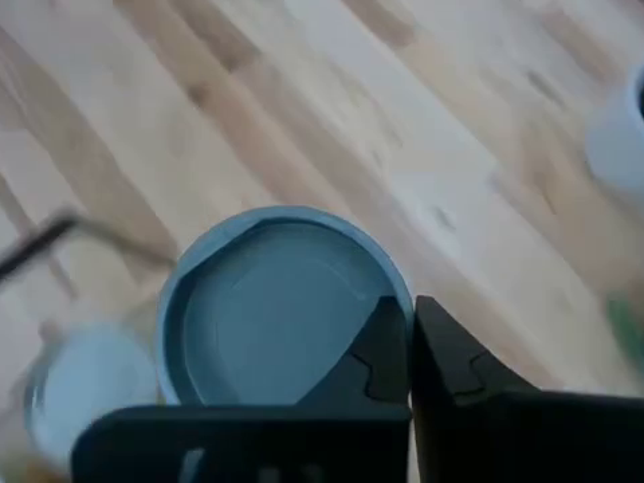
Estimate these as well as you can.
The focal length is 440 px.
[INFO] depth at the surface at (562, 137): 15 inches
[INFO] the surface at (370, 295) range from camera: 4 inches
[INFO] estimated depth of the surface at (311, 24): 17 inches
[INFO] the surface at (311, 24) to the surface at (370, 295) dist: 15 inches
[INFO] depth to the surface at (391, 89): 16 inches
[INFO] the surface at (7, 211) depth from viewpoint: 16 inches
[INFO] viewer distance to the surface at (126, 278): 15 inches
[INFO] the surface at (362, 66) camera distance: 16 inches
